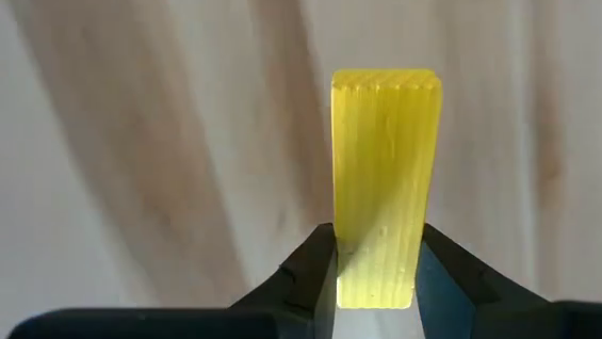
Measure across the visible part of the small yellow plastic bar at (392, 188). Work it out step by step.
True size ≈ 2.3 cm
Endpoints: (335, 188), (428, 188)
Size in the image = 428 − 335 = 93 px
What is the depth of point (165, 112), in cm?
11.6
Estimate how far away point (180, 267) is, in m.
0.129
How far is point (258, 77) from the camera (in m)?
0.119
